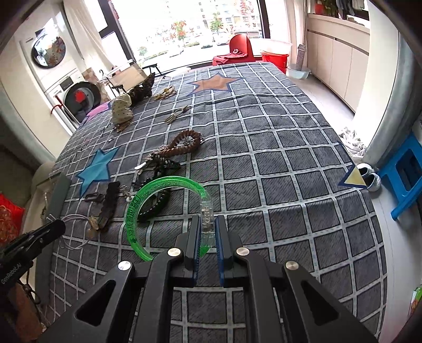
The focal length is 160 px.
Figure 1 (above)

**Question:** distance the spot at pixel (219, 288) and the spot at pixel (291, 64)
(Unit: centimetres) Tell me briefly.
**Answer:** Estimated: 209.0 centimeters.

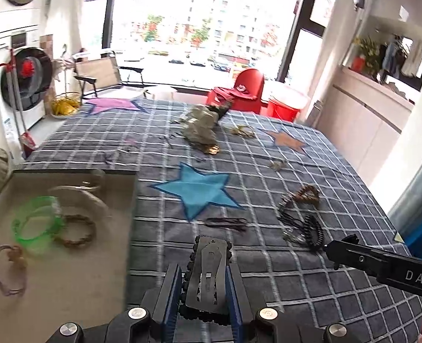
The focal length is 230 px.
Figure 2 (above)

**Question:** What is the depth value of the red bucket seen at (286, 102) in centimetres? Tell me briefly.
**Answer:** Depth: 196.3 centimeters.

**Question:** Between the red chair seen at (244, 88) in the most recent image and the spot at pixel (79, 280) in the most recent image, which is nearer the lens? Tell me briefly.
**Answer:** Going with the spot at pixel (79, 280) in the most recent image.

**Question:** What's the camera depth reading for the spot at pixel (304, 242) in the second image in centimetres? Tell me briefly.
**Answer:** The depth is 29.2 centimeters.

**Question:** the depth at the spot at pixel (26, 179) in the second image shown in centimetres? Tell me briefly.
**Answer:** About 25.8 centimeters from the camera.

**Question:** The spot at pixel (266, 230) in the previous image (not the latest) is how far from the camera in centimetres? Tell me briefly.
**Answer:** 14.7 centimeters or so.

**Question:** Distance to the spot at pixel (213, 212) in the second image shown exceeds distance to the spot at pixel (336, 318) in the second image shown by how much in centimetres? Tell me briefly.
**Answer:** The spot at pixel (213, 212) in the second image shown is farther by 10.9 centimeters.

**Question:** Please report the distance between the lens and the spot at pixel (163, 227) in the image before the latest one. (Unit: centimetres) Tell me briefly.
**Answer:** Roughly 17.3 centimeters from the viewpoint.

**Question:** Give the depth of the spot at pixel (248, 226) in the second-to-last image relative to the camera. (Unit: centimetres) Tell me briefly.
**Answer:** 15.4 centimeters or so.

